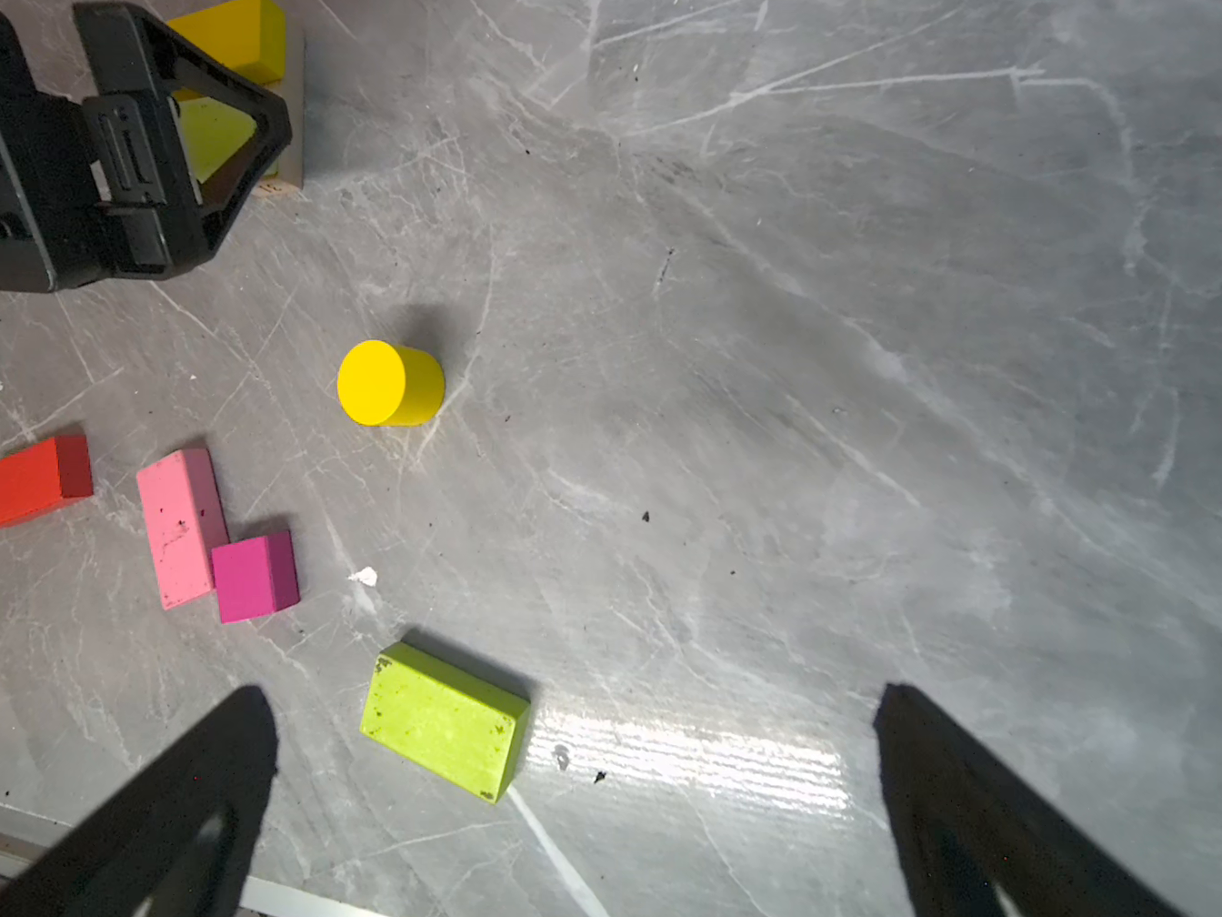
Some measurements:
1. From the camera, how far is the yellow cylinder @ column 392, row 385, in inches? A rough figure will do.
9 in
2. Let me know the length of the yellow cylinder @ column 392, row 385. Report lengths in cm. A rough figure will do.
4 cm
